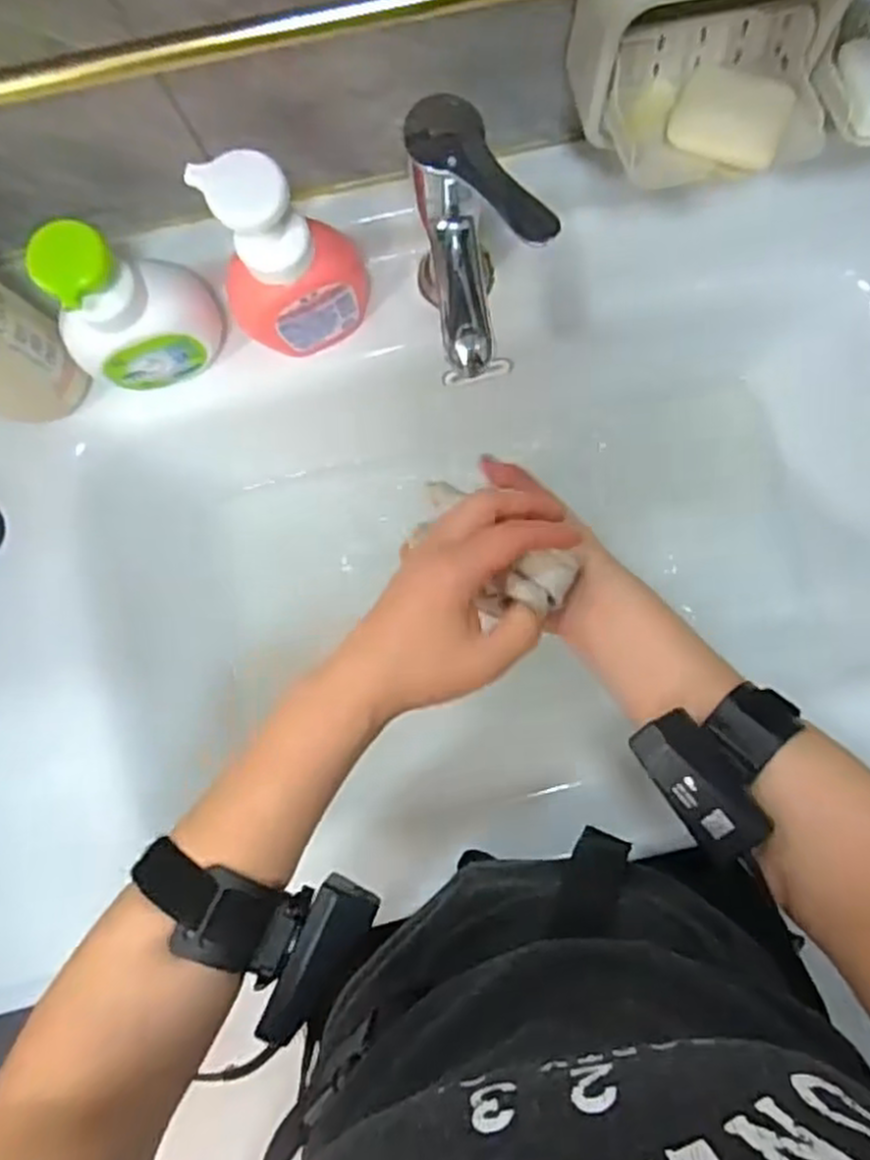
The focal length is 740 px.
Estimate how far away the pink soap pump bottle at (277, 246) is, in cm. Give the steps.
Opposite edges: (240, 148), (311, 355)
Physical size ≈ 13.8 cm
Size in pixels = √((311 − 240)² + (355 − 148)²) = 219 px
Distance from the camera = focal length × physical size / size in pixels = 740 × 13.8 / 219 = 46.6 cm
